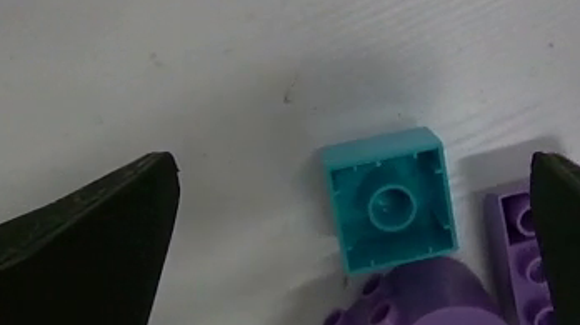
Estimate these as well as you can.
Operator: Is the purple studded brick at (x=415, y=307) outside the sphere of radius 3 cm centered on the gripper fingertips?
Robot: yep
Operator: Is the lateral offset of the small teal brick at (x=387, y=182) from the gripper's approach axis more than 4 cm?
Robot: nope
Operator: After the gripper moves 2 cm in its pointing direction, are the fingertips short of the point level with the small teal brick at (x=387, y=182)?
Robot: nope
